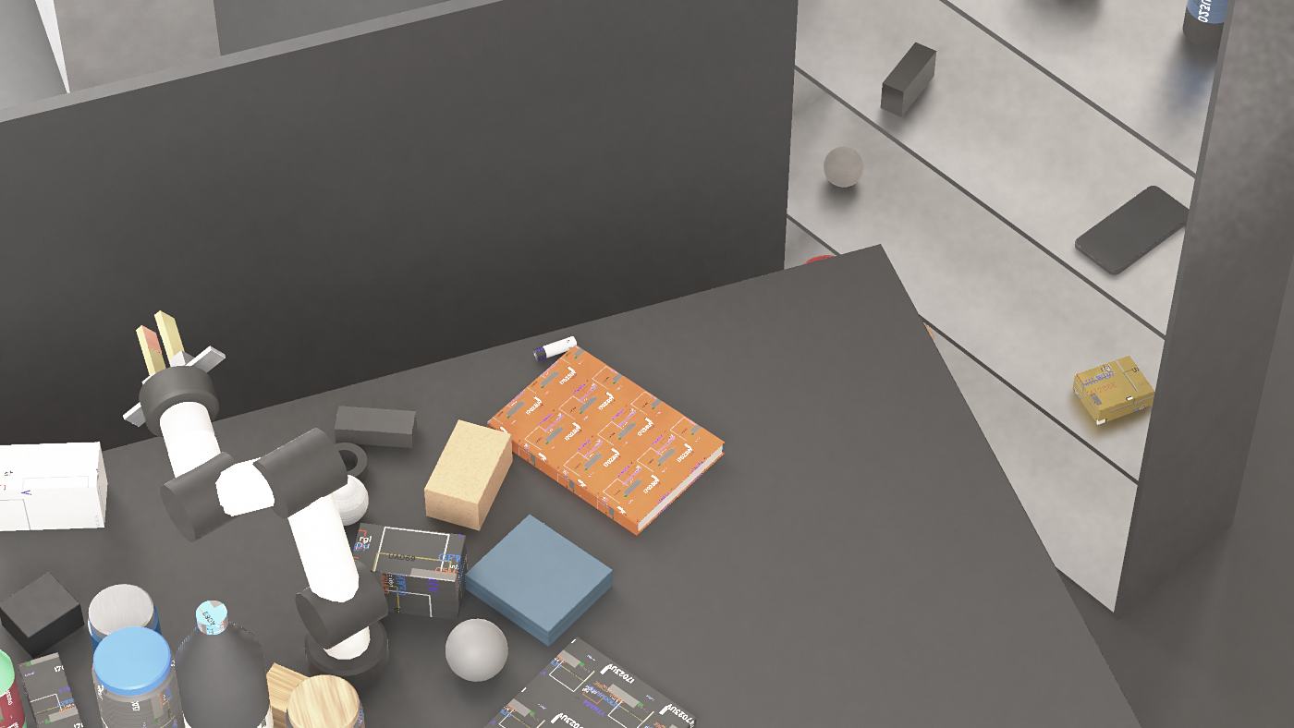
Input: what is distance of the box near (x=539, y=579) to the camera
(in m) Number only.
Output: 3.65
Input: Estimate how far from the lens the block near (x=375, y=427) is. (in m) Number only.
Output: 3.79
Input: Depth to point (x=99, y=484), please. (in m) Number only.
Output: 3.70
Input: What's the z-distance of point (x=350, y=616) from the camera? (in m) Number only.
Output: 3.51
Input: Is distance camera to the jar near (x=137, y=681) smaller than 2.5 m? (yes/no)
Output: No
